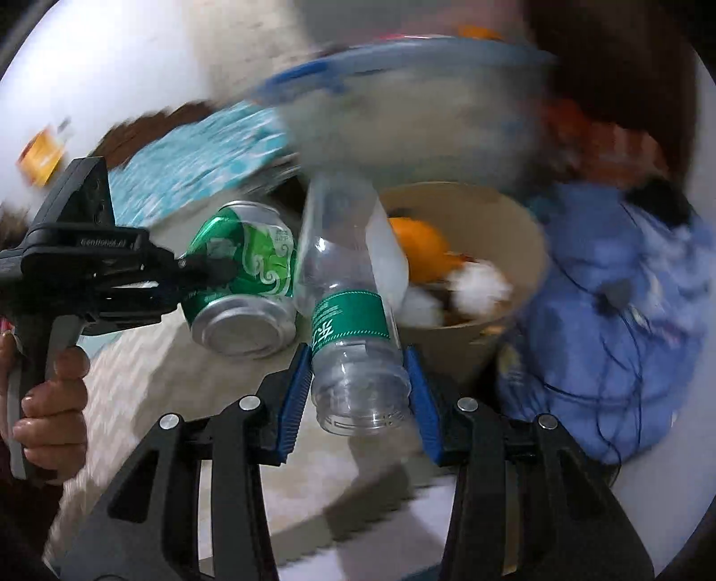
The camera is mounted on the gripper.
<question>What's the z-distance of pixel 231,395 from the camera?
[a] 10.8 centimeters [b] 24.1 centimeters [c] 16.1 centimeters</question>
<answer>c</answer>
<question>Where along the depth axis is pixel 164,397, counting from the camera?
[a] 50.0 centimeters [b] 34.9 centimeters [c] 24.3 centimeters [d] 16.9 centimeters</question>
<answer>d</answer>
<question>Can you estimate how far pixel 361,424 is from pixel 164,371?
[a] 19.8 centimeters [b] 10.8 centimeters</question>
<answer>a</answer>
